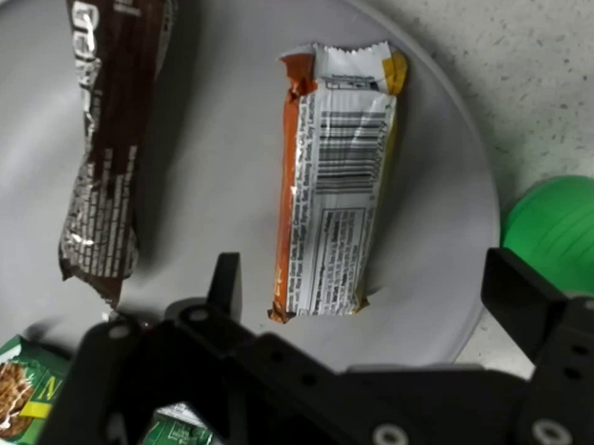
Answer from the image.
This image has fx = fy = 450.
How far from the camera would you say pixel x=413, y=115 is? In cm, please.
I'd say 18.6 cm.
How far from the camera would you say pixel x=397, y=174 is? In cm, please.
I'd say 19.8 cm.
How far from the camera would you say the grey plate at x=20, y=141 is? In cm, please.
I'd say 18.2 cm.
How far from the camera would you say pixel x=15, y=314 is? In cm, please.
I'd say 22.0 cm.
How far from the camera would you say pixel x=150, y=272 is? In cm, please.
I'd say 21.4 cm.
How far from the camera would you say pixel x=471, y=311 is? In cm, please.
I'd say 22.5 cm.
